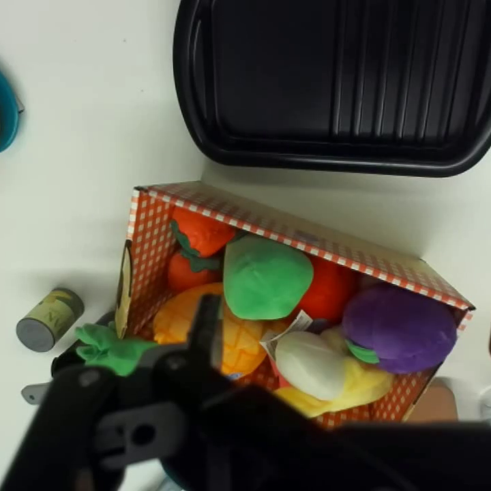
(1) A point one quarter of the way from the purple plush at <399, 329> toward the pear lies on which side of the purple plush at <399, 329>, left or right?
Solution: left
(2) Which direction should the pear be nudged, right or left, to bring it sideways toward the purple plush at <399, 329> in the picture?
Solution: right
